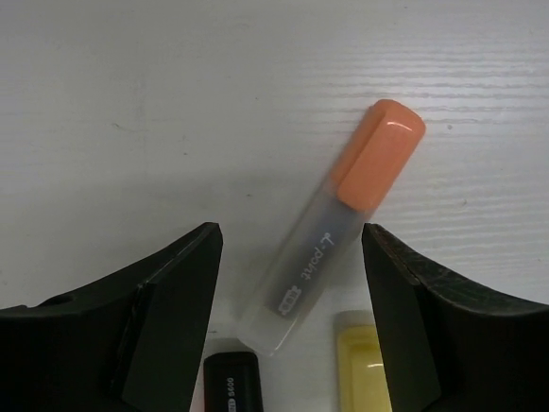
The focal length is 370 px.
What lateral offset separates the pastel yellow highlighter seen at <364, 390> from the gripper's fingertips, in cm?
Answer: 3.0 centimeters right
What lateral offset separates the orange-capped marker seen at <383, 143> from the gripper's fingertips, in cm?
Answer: 3.6 centimeters right
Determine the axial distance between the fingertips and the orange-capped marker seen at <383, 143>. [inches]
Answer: about 0.9 inches
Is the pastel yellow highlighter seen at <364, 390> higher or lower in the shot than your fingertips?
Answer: lower
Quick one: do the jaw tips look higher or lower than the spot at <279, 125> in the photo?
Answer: lower
